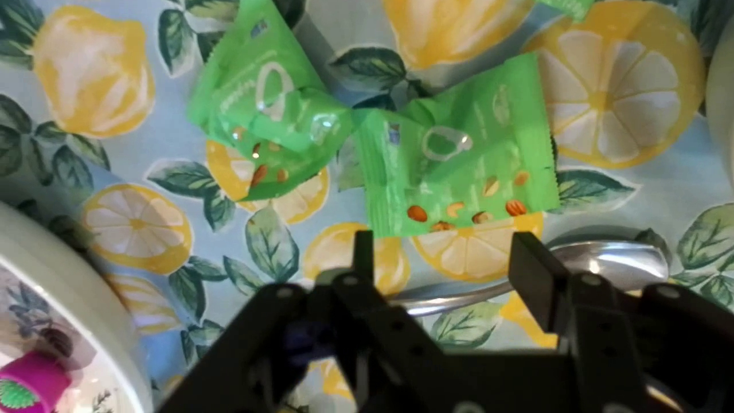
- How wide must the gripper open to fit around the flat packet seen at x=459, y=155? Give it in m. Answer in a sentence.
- To fit around the flat packet seen at x=459, y=155, the fingers should spread 0.090 m.
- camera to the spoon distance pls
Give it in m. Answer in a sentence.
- Measured from the camera, the spoon is 0.222 m away.
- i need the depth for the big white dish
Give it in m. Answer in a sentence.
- From the look of it, the big white dish is 0.252 m from the camera.
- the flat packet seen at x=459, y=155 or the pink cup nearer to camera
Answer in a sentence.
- Of the flat packet seen at x=459, y=155 and the pink cup, the shallower in depth is the flat packet.
